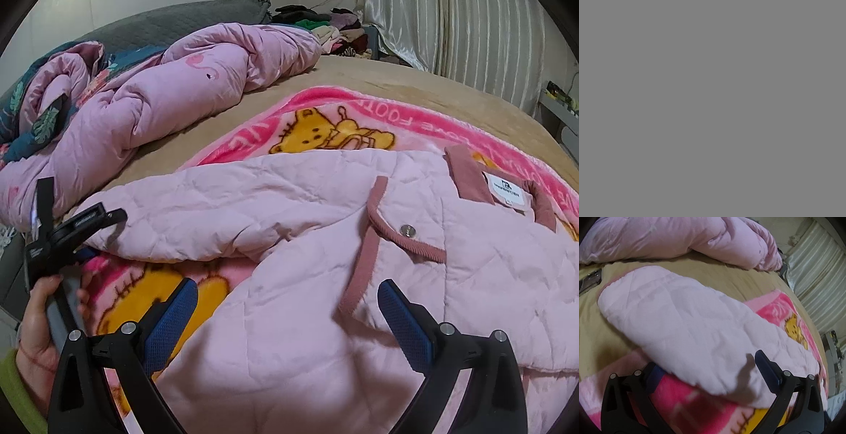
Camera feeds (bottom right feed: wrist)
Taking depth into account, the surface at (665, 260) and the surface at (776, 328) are thirty-two centimetres apart.
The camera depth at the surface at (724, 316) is thirteen centimetres.
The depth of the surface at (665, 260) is twenty-three centimetres.
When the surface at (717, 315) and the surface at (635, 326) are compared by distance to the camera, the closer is the surface at (635, 326).
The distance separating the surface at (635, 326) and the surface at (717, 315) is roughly ten centimetres.
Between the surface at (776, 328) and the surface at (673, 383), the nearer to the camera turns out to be the surface at (673, 383).
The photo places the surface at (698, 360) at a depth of nine centimetres.
